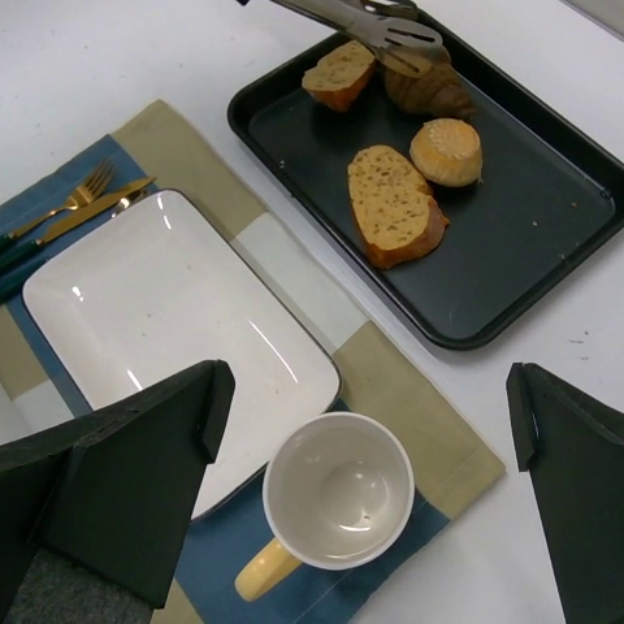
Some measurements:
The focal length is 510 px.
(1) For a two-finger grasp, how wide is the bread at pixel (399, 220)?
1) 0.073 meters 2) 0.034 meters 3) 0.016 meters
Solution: 1
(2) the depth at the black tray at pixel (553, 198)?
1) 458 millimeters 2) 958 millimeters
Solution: 1
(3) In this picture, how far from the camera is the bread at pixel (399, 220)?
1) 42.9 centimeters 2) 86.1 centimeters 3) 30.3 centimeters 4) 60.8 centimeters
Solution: 1
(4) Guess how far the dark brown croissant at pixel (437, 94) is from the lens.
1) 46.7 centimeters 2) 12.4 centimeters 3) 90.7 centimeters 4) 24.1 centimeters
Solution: 1
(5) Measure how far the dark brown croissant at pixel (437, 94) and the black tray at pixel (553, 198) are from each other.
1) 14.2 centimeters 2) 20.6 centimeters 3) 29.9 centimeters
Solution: 1
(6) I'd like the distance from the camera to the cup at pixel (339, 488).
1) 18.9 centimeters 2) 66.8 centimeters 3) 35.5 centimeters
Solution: 3
